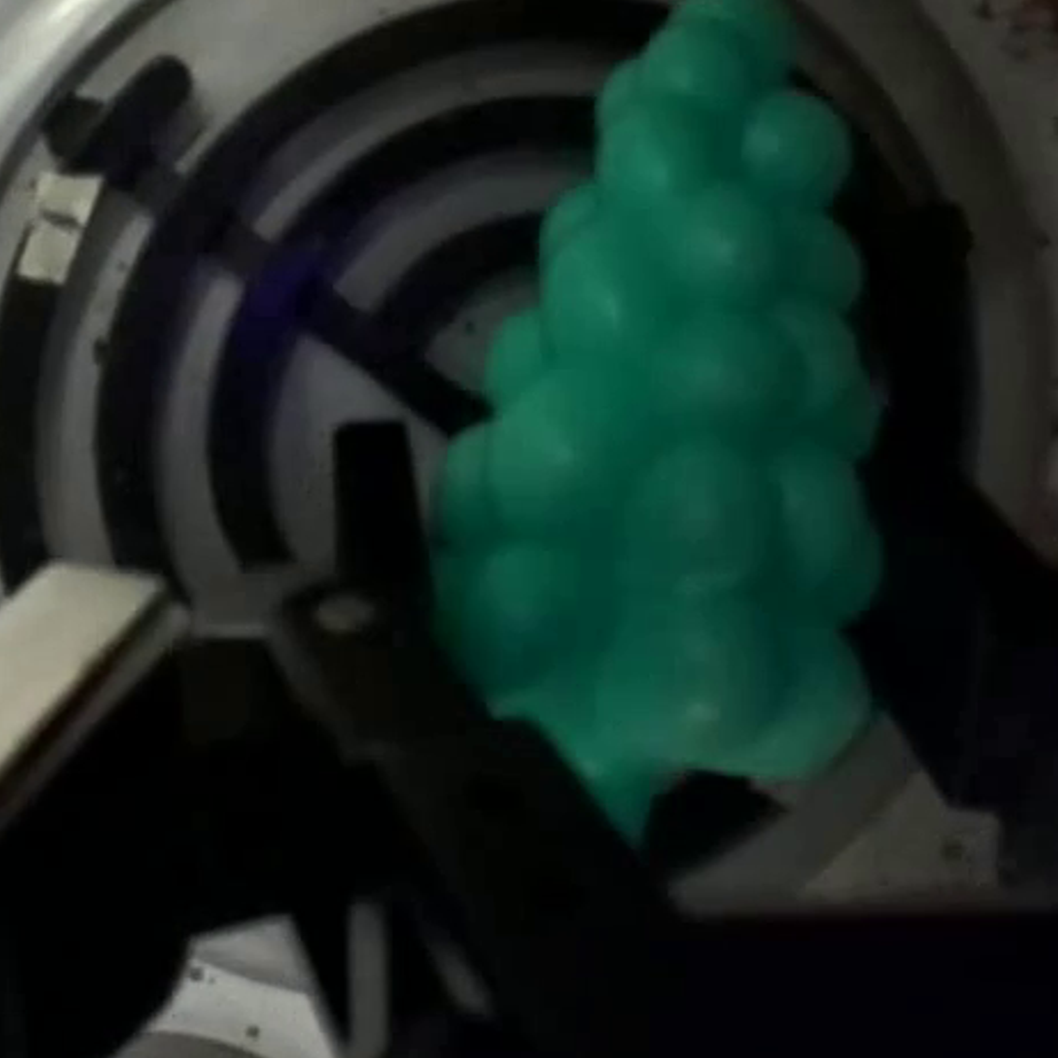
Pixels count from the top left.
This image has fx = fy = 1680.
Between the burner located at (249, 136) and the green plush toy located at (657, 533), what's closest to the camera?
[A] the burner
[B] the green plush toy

B

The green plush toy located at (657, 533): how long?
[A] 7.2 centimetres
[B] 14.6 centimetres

A

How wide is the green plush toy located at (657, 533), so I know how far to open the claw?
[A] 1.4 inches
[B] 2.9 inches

A

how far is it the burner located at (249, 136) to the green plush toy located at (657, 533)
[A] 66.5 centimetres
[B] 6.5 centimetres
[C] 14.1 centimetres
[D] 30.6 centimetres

B

